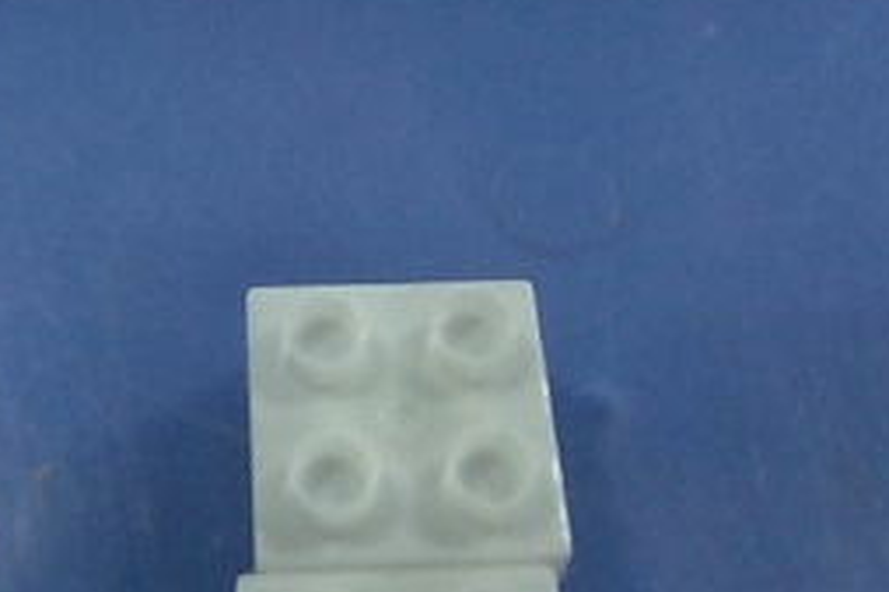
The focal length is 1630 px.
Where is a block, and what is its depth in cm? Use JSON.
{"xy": [400, 397], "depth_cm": 17.5}
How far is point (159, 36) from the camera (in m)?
0.226
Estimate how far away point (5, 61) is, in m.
0.223
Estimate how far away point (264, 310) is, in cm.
18.0
